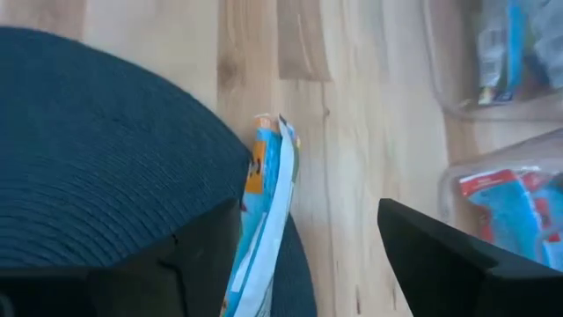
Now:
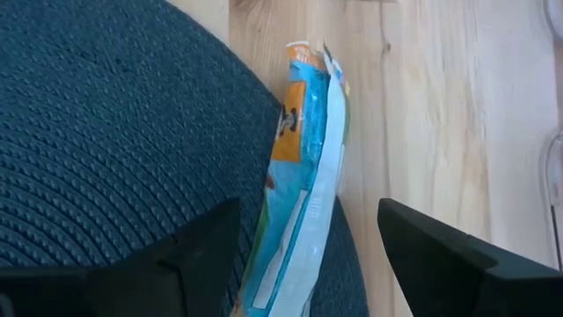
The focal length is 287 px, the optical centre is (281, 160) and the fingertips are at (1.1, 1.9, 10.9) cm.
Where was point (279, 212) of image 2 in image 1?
[249, 227]
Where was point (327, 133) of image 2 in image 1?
[279, 175]
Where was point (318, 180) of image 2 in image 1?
[273, 205]
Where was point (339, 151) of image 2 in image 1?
[289, 186]
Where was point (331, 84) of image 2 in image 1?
[283, 142]
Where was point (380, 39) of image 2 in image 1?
[322, 107]
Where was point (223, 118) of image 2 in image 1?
[212, 163]
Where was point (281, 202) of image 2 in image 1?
[250, 220]
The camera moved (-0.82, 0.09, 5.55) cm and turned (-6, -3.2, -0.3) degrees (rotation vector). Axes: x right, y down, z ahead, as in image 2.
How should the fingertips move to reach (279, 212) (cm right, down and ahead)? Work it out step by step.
Same point in image 1: (249, 227)
Lens distortion: small
Corrected for the turn = (249, 227) rotated by (6, 3.2, 0.3) degrees = (265, 196)
Shift in y = 196 - 212 = -16 px
Pixels from centre = 196 - 160 = 36 px
Depth = (focal length * move down - pixels from centre * move ahead) / shift = (287 * 0.09 - 36 * 5.55) / (-16) = (25.83 - 199.8) / (-16) = -173.97 / (-16) = 10.9 cm
Right of the camera = (x - centre x) * depth / focal length = (279 - 281) * 10.9 / 287 = -0.1 cm
Down from the camera = (y - centre y) * depth / focal length = (212 - 160) * 10.9 / 287 = 2.0 cm
Offset = (right, down, depth) - fingertips = (-0.1, 2.0, 10.9) - (1.1, 1.9, 10.9) = (-1.2, 0.1, 0.0) cm
Would closing now pinch that exact spot? yes
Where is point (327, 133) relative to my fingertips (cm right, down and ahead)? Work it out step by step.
Same point in image 1: (279, 175)
Lens distortion: small
Corrected for the turn = (279, 175) rotated by (6, 3.2, 0.3) degrees = (295, 145)
Shift in x = 295 - 327 = -32 px
Pixels from centre = 295 - 281 = 14 px
Depth = (focal length * move right - pixels from centre * move ahead) / shift = (287 * (-0.82) - 14 * 5.55) / (-32) = (-235.34 - 77.7) / (-32) = -313.04 / (-32) = 9.8 cm
Right of the camera = (x - centre x) * depth / focal length = (327 - 281) * 9.8 / 287 = 1.6 cm
Down from the camera = (y - centre y) * depth / focal length = (133 - 160) * 9.8 / 287 = -0.9 cm
Offset = (right, down, depth) - fingertips = (1.6, -0.9, 9.8) - (1.1, 1.9, 10.9) = (0.5, -2.8, -1.1) cm
Would closing now pinch that exact spot? no
